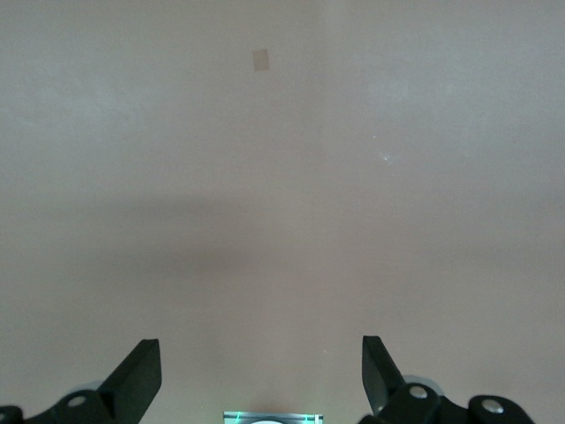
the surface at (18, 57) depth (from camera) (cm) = 53.5
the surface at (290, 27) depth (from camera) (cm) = 50.4
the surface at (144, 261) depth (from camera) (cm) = 60.7
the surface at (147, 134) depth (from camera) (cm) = 55.3
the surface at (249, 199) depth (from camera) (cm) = 56.9
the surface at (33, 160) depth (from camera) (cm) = 57.3
